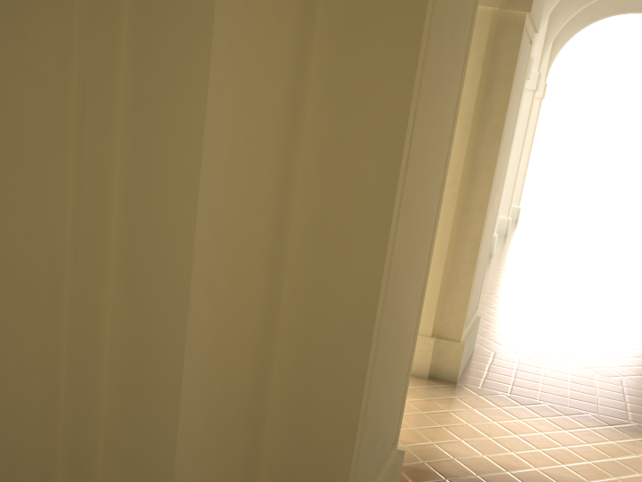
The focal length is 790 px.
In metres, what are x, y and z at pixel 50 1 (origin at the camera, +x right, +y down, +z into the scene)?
(-0.75, -0.66, 2.35)

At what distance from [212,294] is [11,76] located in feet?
3.32

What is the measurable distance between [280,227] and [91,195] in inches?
41.0

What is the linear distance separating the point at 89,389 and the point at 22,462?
0.35m

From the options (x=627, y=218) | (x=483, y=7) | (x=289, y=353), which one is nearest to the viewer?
(x=289, y=353)

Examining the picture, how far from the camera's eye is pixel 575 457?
255 inches

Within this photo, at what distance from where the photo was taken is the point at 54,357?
2594 millimetres

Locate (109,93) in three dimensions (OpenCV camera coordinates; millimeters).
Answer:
(-672, -458, 2621)

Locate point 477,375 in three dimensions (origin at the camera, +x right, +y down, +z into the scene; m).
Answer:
(1.69, 1.45, 8.38)

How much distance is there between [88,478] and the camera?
284 centimetres

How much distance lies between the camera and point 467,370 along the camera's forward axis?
336 inches

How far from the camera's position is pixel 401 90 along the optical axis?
3414mm

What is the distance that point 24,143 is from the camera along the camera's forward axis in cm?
232

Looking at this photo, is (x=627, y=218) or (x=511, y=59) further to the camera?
(x=627, y=218)

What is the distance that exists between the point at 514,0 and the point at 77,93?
5830mm

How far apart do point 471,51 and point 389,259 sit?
14.8 feet

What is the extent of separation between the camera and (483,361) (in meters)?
8.91

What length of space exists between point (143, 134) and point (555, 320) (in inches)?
388

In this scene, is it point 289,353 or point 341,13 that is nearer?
point 341,13

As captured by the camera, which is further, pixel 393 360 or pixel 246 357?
pixel 393 360

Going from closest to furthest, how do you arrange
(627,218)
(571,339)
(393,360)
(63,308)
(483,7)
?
1. (63,308)
2. (393,360)
3. (483,7)
4. (571,339)
5. (627,218)

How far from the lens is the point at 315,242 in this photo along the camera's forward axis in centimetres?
361

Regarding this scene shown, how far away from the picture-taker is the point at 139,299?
2773 millimetres
